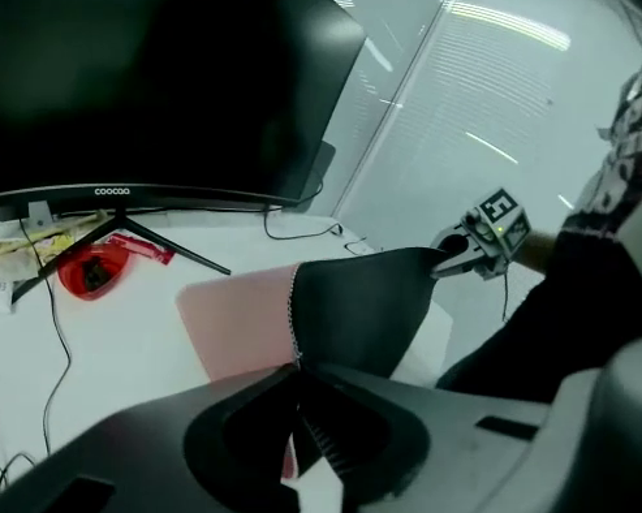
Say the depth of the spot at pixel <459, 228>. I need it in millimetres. Maybe 333 millimetres.
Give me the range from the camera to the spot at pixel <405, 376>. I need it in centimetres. The camera is 29.5 centimetres from the spot at pixel <405, 376>.
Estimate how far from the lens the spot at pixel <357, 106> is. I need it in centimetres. About 55.7 centimetres from the camera.
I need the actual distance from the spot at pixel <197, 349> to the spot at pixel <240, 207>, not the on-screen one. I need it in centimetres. My estimate is 39.8 centimetres.
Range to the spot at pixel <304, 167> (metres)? 0.345 metres or so.
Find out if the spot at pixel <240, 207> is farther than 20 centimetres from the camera yes
